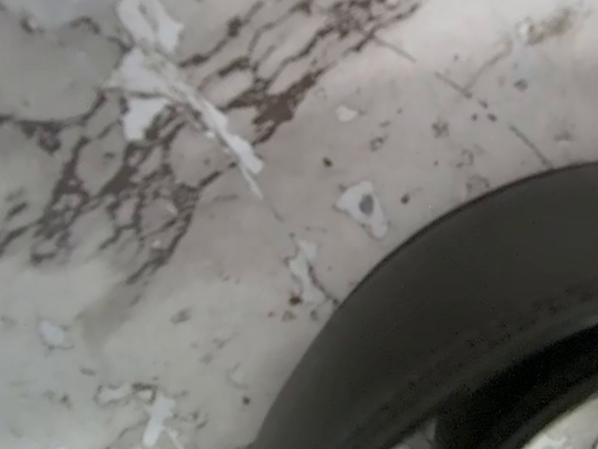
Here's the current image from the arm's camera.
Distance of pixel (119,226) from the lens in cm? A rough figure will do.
Approximately 9 centimetres.

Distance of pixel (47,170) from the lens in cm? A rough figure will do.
Approximately 9 centimetres.

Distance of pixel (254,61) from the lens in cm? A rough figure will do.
Approximately 8 centimetres.

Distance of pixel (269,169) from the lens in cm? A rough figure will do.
Approximately 9 centimetres.

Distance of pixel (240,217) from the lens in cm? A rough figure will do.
Approximately 9 centimetres.

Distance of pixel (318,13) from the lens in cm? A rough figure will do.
Approximately 8 centimetres.

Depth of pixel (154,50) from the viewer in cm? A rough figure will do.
I'd say 8 centimetres.

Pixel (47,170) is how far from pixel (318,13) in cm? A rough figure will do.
That's roughly 5 centimetres.

